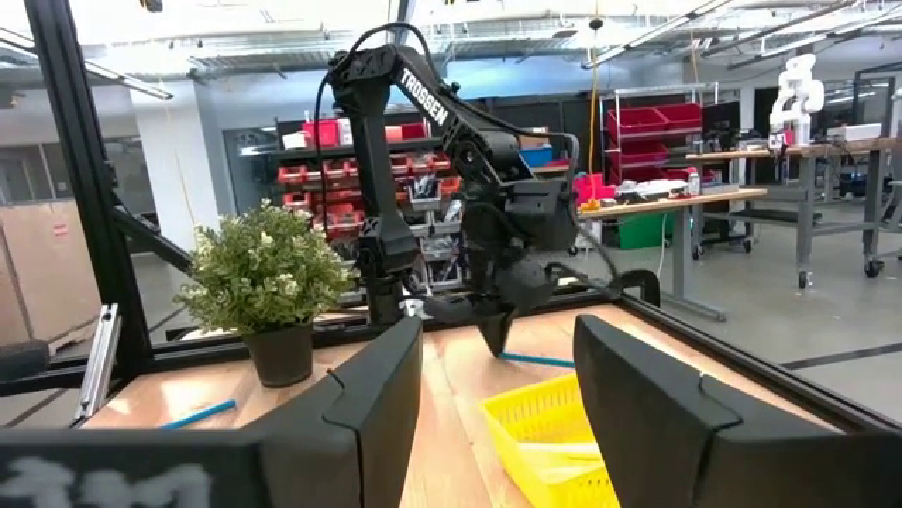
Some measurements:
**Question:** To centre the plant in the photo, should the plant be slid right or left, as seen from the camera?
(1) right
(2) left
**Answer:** 1

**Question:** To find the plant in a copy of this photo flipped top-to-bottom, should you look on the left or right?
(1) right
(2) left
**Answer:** 2

